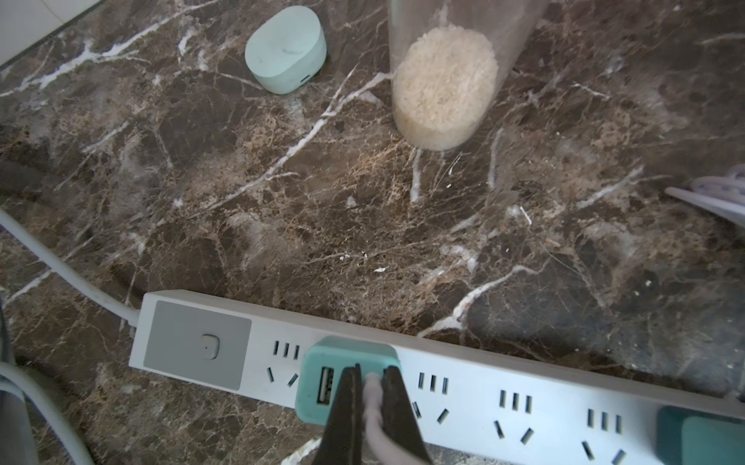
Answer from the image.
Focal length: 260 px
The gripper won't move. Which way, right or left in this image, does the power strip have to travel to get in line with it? Left.
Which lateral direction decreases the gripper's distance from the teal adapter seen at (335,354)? Left.
